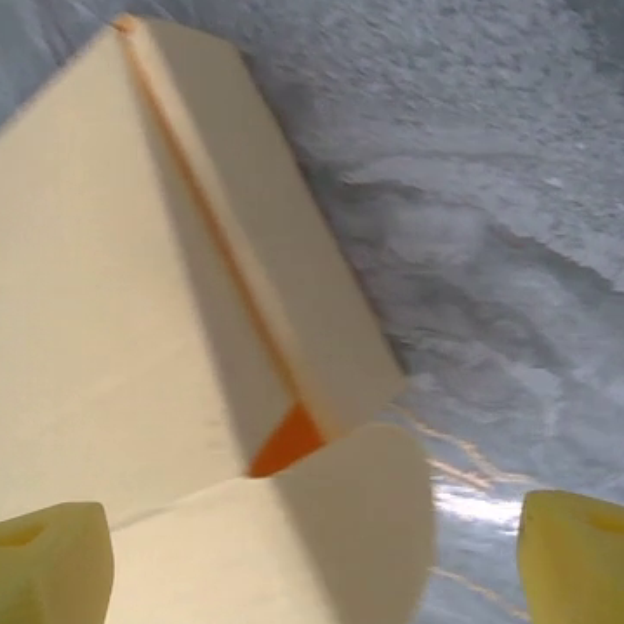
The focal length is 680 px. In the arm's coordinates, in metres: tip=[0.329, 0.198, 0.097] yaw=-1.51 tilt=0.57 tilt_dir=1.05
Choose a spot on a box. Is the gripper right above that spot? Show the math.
Box: pixel (63, 325)
Spot straight below the gripper: (473, 369)
Offset right in the picture ≈ -0.077 m
Offset up in the picture ≈ 0.017 m
Picture right, in the arm's axes = (cos(yaw), sin(yaw)) = (cos(-1.51), sin(-1.51)) = (0.061, -0.998)
Picture up, in the arm's axes = (-sin(yaw), cos(yaw)) = (0.998, 0.061)
Move = offset right × picture right + offset up × picture up = -0.077 × (0.061, -0.998) + 0.017 × (0.998, 0.061) = (0.012, 0.078) m
New position = tip + move = (0.329, 0.198) + (0.012, 0.078) = (0.341, 0.276) m
Length of the move = √(0.012² + 0.078²) = 0.079 m
Lined up (within 0.02 m)? 0.079 ≥ 0.02, so no
